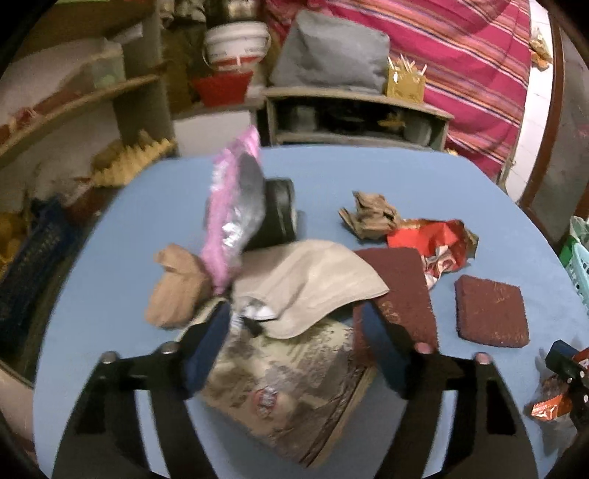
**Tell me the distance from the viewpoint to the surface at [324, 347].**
13.0 cm

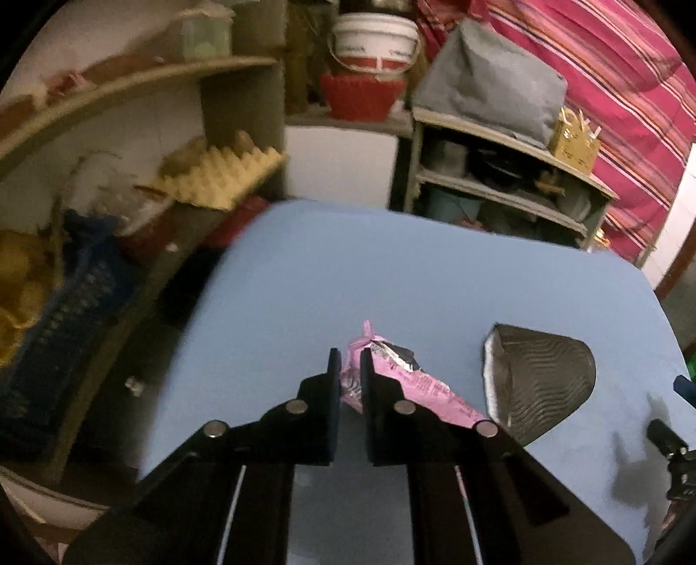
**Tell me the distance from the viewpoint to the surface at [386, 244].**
27.2 cm

